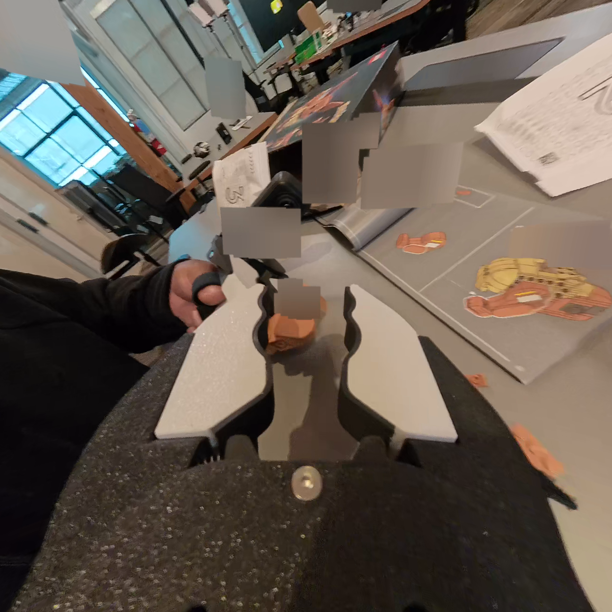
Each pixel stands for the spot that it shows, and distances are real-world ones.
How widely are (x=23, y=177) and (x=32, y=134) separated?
1526 millimetres

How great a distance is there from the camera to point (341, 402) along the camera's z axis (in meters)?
0.074

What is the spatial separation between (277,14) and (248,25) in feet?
2.789

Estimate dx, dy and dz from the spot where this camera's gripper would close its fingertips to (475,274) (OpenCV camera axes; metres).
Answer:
(0.135, -0.015, 0.060)

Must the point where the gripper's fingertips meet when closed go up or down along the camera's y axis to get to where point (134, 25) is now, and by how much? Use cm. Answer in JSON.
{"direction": "up", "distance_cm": 489.1}

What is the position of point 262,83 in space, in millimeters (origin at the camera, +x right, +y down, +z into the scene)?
(-645, -3268, 3779)

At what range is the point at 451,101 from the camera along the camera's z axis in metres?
0.392

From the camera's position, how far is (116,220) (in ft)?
5.195

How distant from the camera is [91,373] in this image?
26.4cm

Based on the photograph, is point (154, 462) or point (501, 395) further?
point (501, 395)

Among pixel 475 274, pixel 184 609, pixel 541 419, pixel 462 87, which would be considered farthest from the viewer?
pixel 462 87

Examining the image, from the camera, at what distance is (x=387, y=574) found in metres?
0.040

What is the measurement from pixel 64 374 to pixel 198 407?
0.268m

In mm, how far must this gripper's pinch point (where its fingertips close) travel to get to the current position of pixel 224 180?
430

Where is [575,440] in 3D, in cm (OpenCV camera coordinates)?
(13.5, 6.7, 12.9)

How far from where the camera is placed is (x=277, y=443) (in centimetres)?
20.9

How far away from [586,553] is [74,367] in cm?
37.9

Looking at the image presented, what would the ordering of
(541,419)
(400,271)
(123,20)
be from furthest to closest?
(123,20) > (400,271) > (541,419)

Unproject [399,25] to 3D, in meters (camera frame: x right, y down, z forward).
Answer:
(0.692, -2.065, 1.893)

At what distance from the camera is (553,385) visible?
0.475 ft

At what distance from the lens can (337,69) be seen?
379.4cm

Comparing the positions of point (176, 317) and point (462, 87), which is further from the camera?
point (462, 87)

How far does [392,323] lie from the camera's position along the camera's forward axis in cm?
10.0

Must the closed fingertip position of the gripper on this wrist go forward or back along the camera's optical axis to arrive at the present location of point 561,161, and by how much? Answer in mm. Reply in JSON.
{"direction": "forward", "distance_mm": 78}

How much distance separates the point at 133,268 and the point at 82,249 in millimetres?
2673

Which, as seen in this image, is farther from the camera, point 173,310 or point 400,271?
point 173,310

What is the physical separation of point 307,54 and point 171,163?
2294mm
